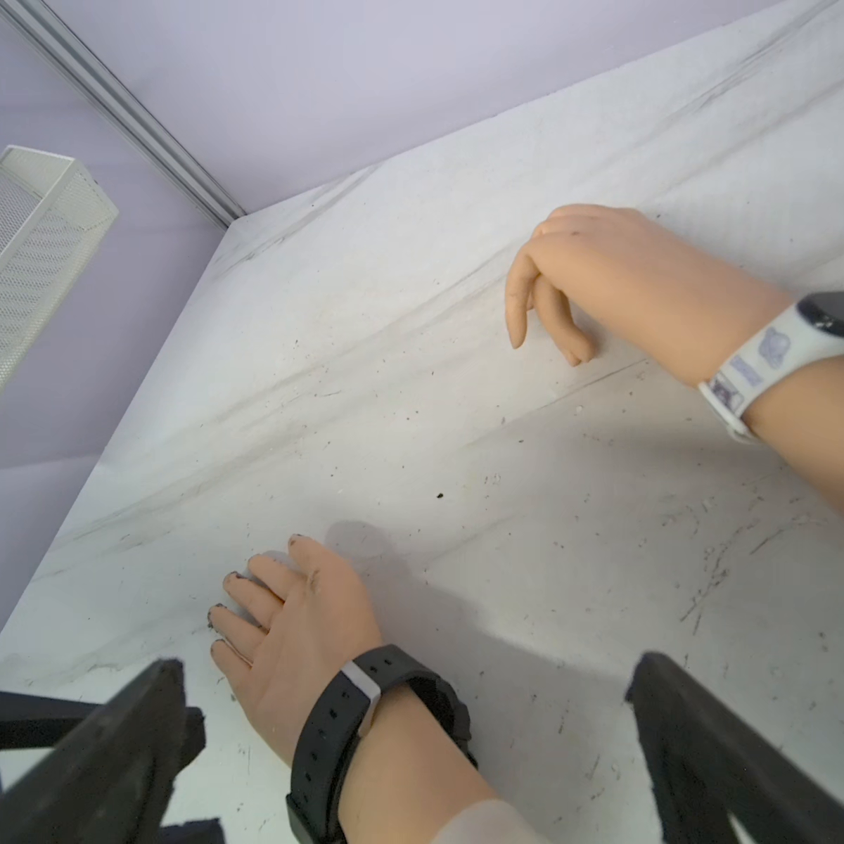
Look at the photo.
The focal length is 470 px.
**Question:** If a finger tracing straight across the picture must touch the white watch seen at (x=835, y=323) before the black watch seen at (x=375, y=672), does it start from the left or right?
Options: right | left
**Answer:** right

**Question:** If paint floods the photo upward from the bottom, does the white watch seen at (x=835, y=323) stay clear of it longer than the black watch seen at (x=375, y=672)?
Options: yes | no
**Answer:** yes

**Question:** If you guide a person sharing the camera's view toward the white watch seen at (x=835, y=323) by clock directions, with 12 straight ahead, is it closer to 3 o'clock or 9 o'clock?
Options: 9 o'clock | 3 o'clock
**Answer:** 3 o'clock

